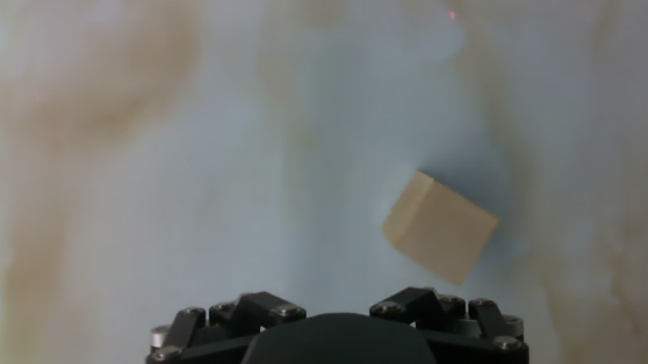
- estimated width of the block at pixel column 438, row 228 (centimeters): 7.6
